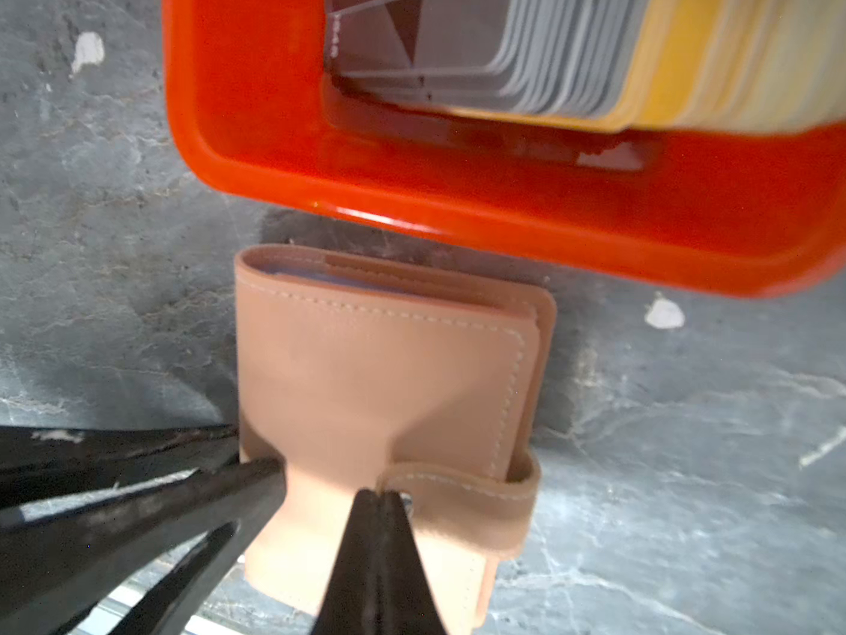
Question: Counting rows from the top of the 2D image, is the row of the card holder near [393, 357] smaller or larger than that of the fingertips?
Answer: smaller

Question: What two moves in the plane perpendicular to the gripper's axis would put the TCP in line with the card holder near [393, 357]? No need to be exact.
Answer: right by 4 millimeters and up by 32 millimeters

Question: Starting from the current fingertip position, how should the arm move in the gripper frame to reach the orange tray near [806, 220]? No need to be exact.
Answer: right by 53 millimeters, up by 72 millimeters and back by 15 millimeters

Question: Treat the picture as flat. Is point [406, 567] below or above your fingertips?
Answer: below

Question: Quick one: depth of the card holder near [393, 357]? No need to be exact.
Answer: 91 millimeters

